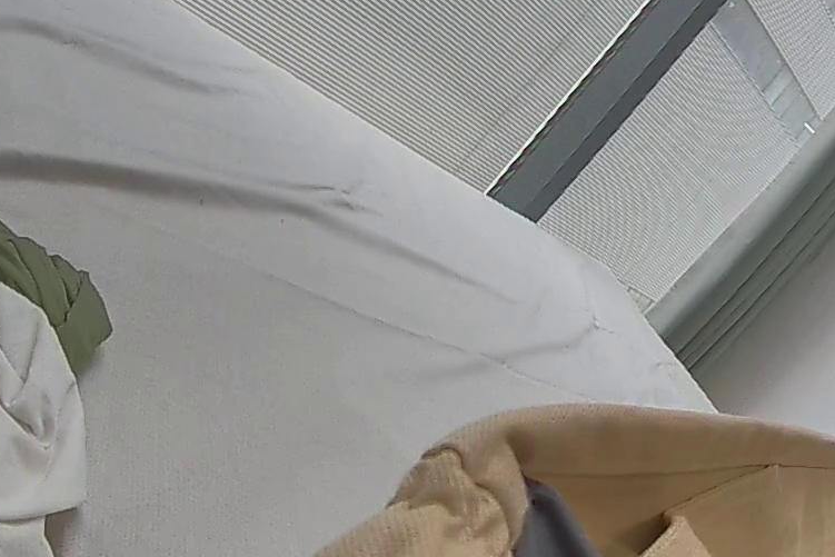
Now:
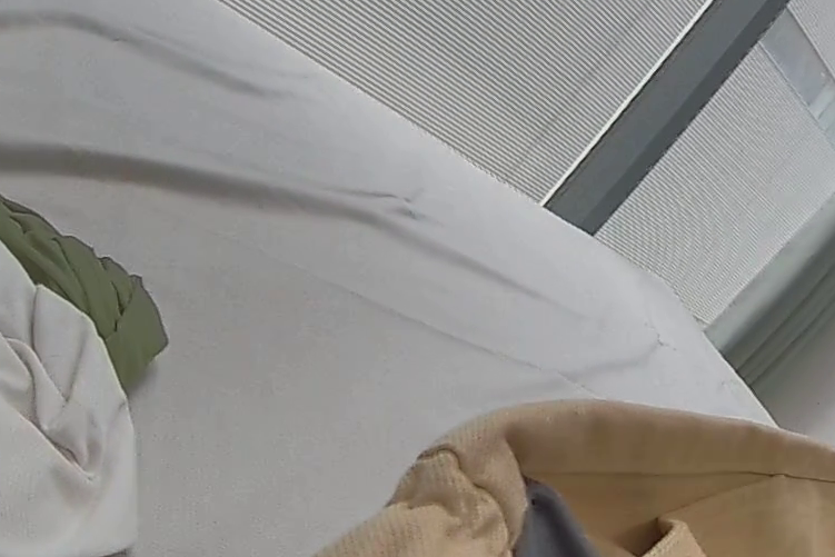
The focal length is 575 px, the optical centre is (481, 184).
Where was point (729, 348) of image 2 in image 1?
[670, 331]
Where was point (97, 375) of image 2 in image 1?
[49, 359]
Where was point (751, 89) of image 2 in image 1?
[701, 75]
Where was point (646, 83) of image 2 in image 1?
[589, 74]
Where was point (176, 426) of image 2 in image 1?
[120, 403]
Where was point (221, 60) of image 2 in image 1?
[167, 58]
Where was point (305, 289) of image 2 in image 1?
[241, 280]
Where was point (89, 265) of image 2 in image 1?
[41, 262]
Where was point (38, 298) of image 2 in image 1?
out of view
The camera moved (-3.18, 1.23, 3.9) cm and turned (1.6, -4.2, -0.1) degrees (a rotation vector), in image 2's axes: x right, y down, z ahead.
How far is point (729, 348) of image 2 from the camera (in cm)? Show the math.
Same point in image 1: (670, 331)
Lens distortion: too large to triangulate
Depth ≈ 171.2 cm
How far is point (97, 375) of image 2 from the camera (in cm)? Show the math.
Same point in image 1: (49, 359)
Lens distortion: too large to triangulate
Depth ≈ 21.6 cm
